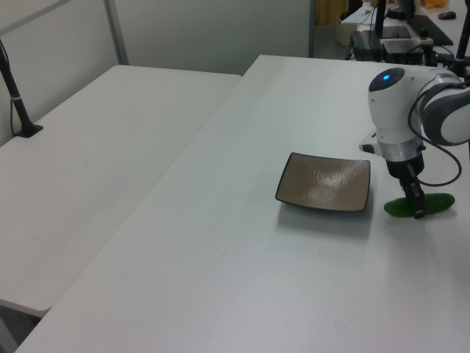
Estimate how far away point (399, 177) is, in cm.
97.3
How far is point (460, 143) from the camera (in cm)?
80.4
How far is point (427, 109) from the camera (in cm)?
81.7
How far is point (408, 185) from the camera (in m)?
0.97
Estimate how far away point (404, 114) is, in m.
0.87
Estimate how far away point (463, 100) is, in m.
0.77
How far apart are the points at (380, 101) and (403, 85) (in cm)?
5.1
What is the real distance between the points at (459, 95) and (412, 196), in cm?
25.6
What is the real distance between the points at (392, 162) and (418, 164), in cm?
5.2
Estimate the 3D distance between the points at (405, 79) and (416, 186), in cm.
25.1
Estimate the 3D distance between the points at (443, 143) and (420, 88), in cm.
12.1
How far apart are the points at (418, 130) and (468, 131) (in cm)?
13.5
